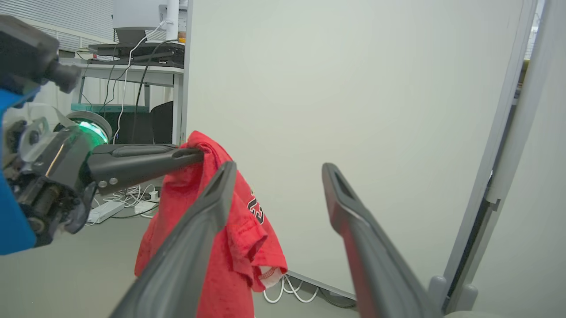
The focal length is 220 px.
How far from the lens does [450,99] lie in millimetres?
535

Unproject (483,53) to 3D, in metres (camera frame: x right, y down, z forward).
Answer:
(0.489, -0.252, 0.493)

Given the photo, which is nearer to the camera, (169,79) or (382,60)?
(382,60)

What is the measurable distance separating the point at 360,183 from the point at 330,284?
380 mm

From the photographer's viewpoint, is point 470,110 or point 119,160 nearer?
point 119,160

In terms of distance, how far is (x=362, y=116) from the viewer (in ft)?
2.036

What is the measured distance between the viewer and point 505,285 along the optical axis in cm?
55.1

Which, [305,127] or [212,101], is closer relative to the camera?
[305,127]

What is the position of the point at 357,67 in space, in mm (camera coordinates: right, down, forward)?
(215, -255, 605)

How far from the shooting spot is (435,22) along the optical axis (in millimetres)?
518

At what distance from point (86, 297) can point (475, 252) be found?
46.51 inches

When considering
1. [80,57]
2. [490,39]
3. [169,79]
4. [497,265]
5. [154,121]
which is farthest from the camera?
[154,121]

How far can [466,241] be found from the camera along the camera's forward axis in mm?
575

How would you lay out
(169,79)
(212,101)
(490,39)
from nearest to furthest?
(490,39) < (212,101) < (169,79)

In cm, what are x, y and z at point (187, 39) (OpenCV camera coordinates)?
(-34.9, -44.7, 80.2)

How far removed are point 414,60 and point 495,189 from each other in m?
0.394

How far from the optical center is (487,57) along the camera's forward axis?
0.491 m

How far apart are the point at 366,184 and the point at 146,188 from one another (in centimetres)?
132.3

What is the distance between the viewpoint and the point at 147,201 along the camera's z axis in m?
1.277

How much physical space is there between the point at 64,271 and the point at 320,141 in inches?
40.10

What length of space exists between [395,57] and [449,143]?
10.55 inches

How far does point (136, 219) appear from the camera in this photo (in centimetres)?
111.3

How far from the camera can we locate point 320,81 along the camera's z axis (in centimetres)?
64.8
